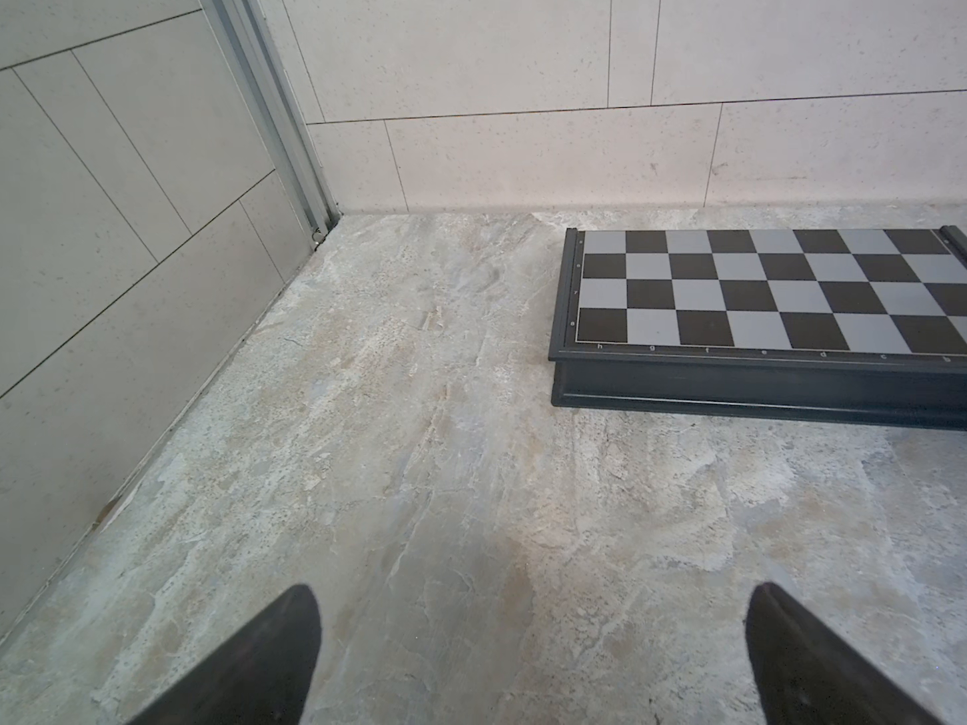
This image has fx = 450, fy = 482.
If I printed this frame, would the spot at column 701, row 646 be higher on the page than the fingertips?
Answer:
No.
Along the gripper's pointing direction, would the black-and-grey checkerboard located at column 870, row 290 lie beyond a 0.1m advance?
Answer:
yes
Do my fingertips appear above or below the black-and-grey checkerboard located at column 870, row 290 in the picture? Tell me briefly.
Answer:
The fingertips appear below the black-and-grey checkerboard located at column 870, row 290 in the picture.
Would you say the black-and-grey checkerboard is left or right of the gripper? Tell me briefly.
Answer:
Hmm, right.
